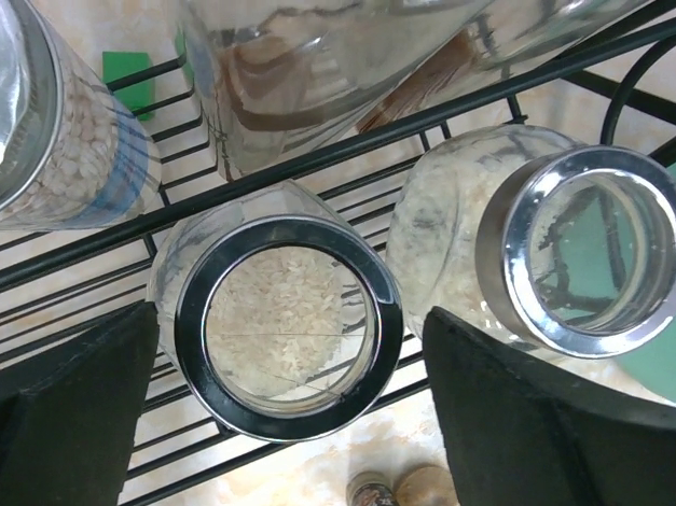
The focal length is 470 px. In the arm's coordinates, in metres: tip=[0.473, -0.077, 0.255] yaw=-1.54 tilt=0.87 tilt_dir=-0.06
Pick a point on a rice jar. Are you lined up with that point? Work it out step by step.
Rice jar: at (273, 293)
Spot straight below the gripper: (285, 318)
Error right in the picture ≈ -0.005 m
Error up in the picture ≈ 0.009 m
Picture right, in the arm's axes = (cos(yaw), sin(yaw)) = (cos(-1.54), sin(-1.54)) = (0.031, -1.000)
Picture up, in the arm's axes = (-sin(yaw), cos(yaw)) = (1.000, 0.031)
Move = error right · picture right + error up · picture up = -0.005 · (0.031, -1.000) + 0.009 · (1.000, 0.031) = (0.009, 0.005) m
Target = tip + move = (0.473, -0.077) + (0.009, 0.005) = (0.482, -0.072) m
Distance to move = √(0.009² + 0.005²) = 0.010 m
Lined up (within 0.02 m)? 0.010 < 0.02, so yes
